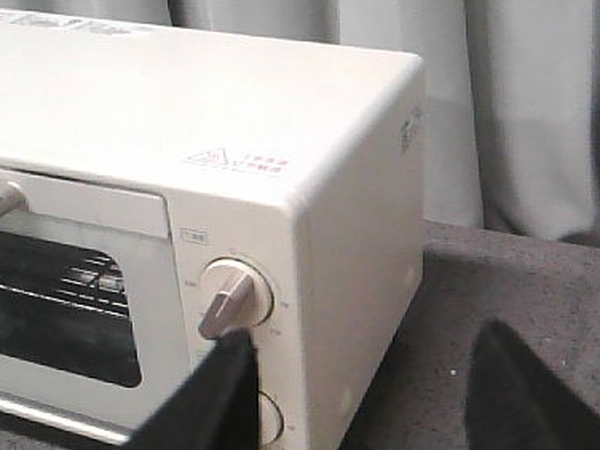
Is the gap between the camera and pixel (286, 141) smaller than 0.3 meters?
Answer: no
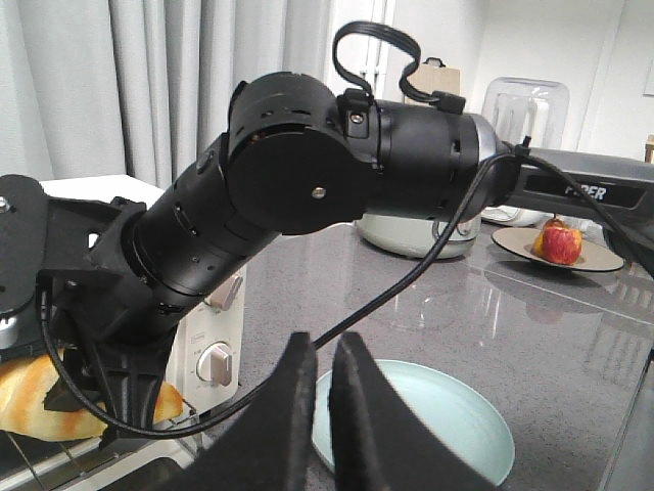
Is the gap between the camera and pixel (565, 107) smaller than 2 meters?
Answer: yes
